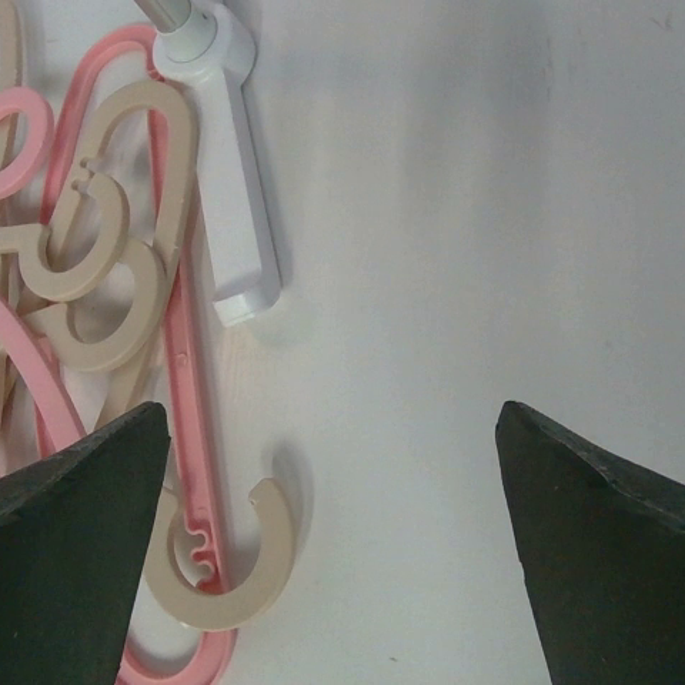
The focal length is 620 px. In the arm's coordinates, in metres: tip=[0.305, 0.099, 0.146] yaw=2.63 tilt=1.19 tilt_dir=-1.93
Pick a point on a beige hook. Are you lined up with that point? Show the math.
Beige hook: at (210, 612)
Spot straight below the gripper: (437, 457)
Gap right in the picture ≈ -0.102 m
Gap up in the picture ≈ -0.067 m
Picture right, in the arm's axes = (cos(yaw), sin(yaw)) = (cos(2.63), sin(2.63)) = (-0.872, 0.490)
Picture up, in the arm's axes = (-sin(yaw), cos(yaw)) = (-0.490, -0.872)
Move = gap right × picture right + gap up × picture up = -0.102 × (-0.872, 0.490) + (-0.067) × (-0.490, -0.872) = (0.122, 0.008) m
Goal = tip + move = (0.305, 0.099) + (0.122, 0.008) = (0.427, 0.107) m
Length of the move = √(0.122² + 0.008²) = 0.122 m
Lined up (within 0.02 m)? 0.122 ≥ 0.02, so no
